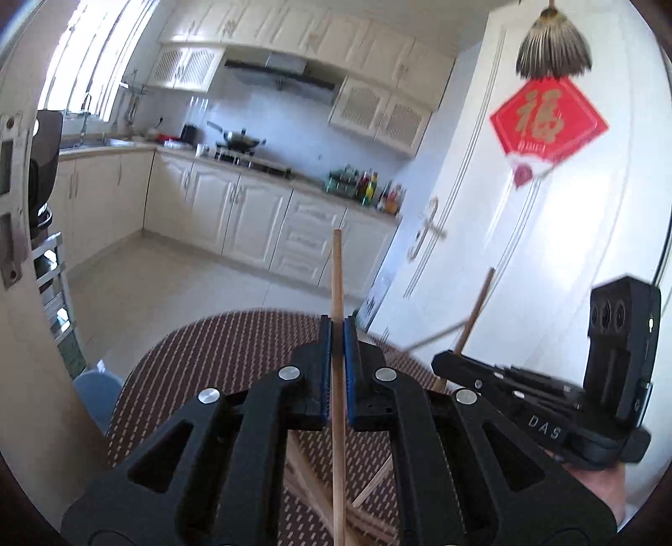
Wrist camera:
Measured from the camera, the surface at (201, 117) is 1905 millimetres away.
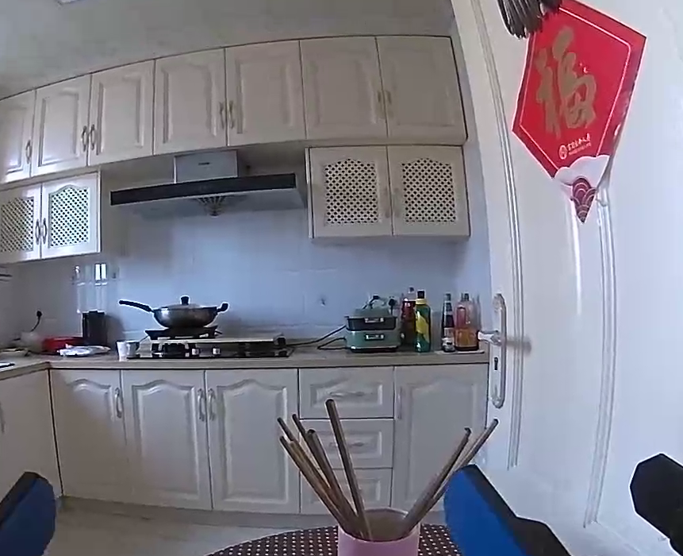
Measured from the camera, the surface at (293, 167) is 2434 millimetres away.
